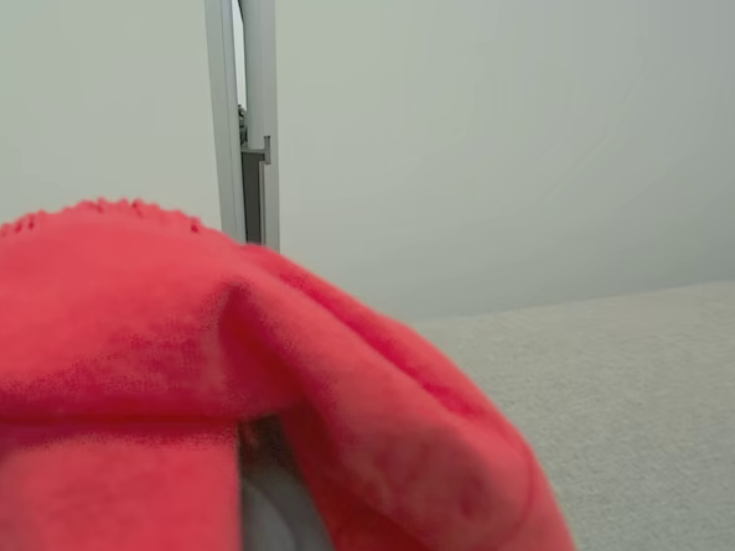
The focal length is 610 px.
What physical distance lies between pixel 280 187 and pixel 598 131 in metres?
0.442

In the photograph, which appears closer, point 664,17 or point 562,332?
point 562,332

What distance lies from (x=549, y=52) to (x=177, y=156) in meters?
0.483

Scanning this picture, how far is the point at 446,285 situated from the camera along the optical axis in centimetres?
92.1

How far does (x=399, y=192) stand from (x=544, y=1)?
0.906 feet

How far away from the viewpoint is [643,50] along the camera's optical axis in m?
0.907

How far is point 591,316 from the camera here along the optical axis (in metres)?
0.580

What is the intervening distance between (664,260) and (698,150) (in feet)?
0.542

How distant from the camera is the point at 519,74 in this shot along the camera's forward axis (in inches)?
33.45

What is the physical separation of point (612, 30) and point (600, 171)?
0.590 feet

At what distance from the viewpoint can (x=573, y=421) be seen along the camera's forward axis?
0.409 metres

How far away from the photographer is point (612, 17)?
87.3cm

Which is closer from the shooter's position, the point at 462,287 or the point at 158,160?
the point at 158,160

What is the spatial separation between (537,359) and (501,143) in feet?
1.475

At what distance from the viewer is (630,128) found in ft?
3.095

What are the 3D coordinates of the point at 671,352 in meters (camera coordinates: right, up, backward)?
(0.217, -0.058, -0.502)

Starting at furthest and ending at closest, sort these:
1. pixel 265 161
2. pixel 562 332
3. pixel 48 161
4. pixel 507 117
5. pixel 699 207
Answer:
pixel 699 207
pixel 507 117
pixel 265 161
pixel 48 161
pixel 562 332

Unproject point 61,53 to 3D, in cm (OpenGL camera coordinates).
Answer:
(-32.3, 24.2, -61.6)

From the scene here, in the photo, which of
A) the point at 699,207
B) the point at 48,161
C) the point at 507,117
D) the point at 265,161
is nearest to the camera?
the point at 48,161

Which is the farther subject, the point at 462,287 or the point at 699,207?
the point at 699,207

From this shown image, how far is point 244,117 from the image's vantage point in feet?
2.416

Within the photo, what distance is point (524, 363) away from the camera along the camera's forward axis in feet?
1.602

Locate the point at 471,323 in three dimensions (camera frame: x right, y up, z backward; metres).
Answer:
(0.088, -0.044, -0.571)
